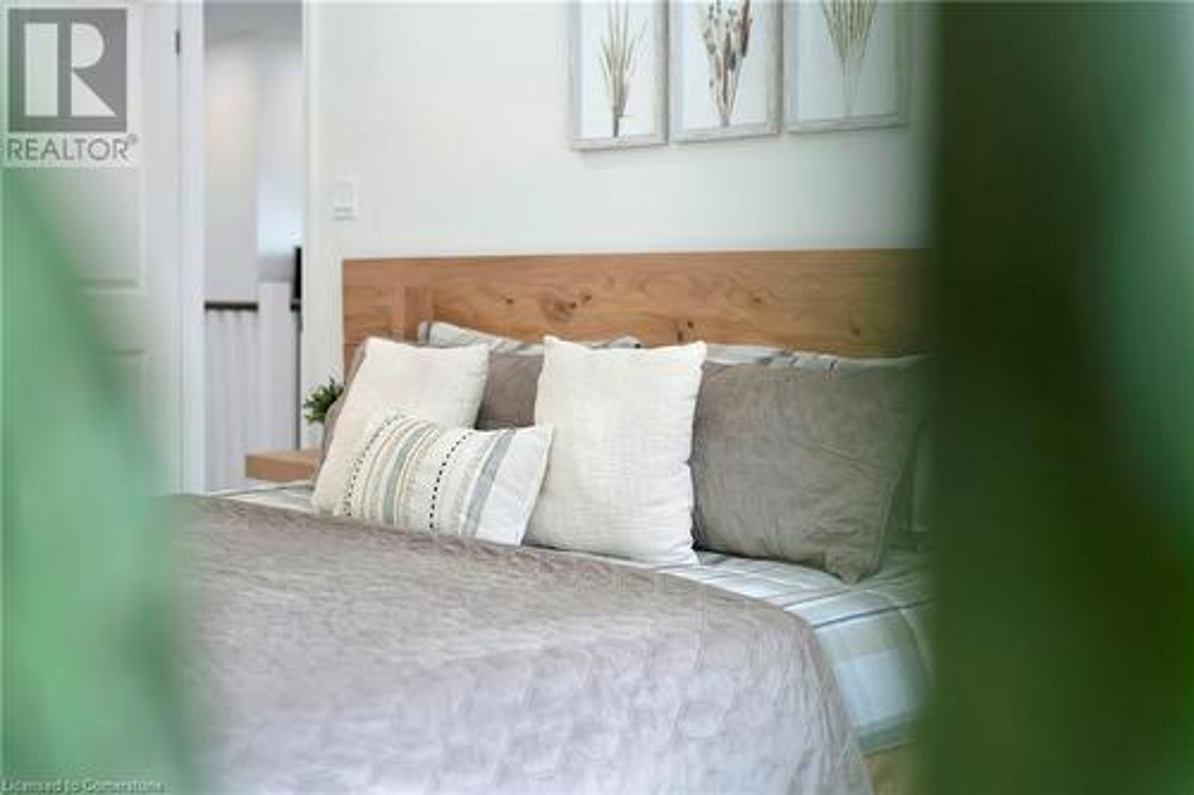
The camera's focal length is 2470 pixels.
Depth of the gray quilted bedspread @ x=488, y=672 from the viewer?
=> 4.41 m
